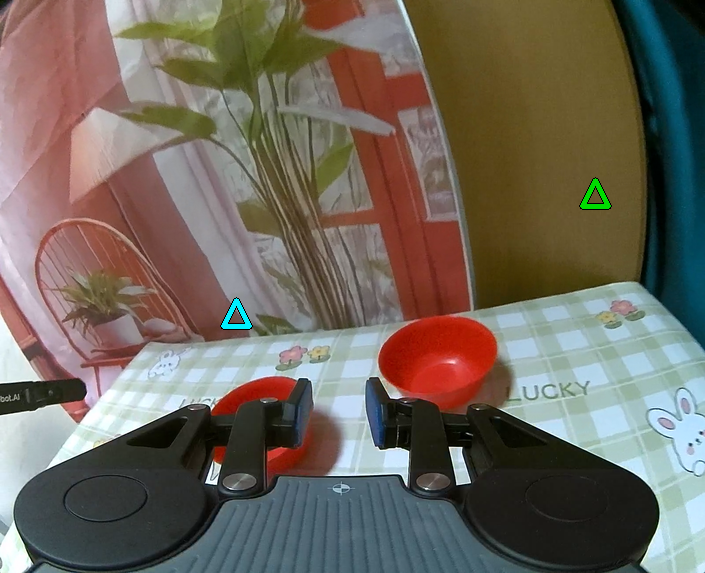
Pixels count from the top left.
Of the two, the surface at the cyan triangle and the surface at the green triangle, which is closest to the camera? the surface at the green triangle
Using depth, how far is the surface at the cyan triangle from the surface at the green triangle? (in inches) around 23.9 in
